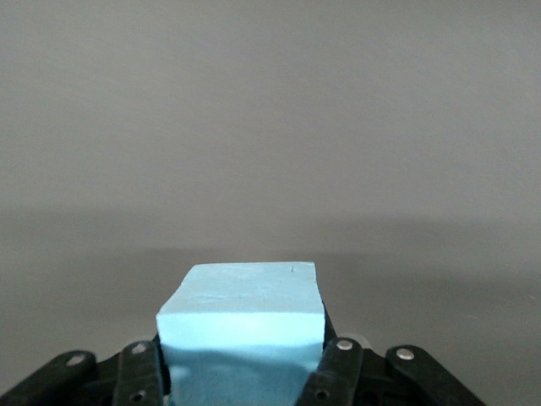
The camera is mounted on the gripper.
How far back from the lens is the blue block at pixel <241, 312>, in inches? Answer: About 4.3 in from the camera.
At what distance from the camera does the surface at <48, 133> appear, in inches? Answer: That's 11.3 in.
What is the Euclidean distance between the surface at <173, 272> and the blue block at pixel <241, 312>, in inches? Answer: About 8.5 in.
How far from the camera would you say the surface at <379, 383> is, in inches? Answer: Maybe 4.0 in.
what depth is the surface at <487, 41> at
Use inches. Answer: I'd estimate 10.5 in.
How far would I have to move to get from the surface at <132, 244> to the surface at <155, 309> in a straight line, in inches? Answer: approx 2.6 in
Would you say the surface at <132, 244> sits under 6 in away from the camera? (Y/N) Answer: N
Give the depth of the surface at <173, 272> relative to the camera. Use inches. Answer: That's 12.1 in.
